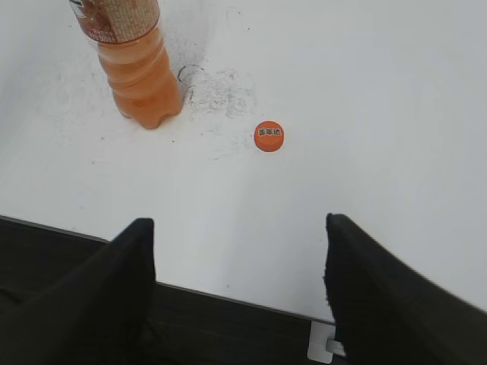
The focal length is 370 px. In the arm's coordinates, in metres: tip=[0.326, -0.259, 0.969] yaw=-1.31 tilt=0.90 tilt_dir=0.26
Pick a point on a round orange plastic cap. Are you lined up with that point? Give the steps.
Round orange plastic cap: pixel (269, 133)
Going straight down, the gripper lands at: (237, 343)
Error right in the image ~ 0.032 m
Error up in the image ~ 0.158 m
Image right, in the arm's axes = (cos(yaw), sin(yaw)) = (cos(-1.31), sin(-1.31)) = (0.258, -0.966)
Image up, in the arm's axes = (-sin(yaw), cos(yaw)) = (0.966, 0.258)
Move = error right * image right + error up * image up = 0.032 * (0.258, -0.966) + 0.158 * (0.966, 0.258) = (0.161, 0.010) m
Goal = tip + move = (0.326, -0.259) + (0.161, 0.010) = (0.487, -0.249) m
Length of the move = sqrt(0.161**2 + 0.010**2) = 0.161 m
Lined up (within 0.02 m)? 0.161 >= 0.02, so no
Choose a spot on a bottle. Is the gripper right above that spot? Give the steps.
Bottle: pixel (124, 28)
Going straight down, the gripper lands at: (237, 343)
Error right in the image ~ -0.077 m
Error up in the image ~ 0.172 m
Image right, in the arm's axes = (cos(yaw), sin(yaw)) = (cos(-1.31), sin(-1.31)) = (0.258, -0.966)
Image up, in the arm's axes = (-sin(yaw), cos(yaw)) = (0.966, 0.258)
Move = error right * image right + error up * image up = -0.077 * (0.258, -0.966) + 0.172 * (0.966, 0.258) = (0.146, 0.119) m
Goal = tip + move = (0.326, -0.259) + (0.146, 0.119) = (0.472, -0.140) m
Length of the move = sqrt(0.146**2 + 0.119**2) = 0.188 m
Lined up (within 0.02 m)? 0.188 >= 0.02, so no
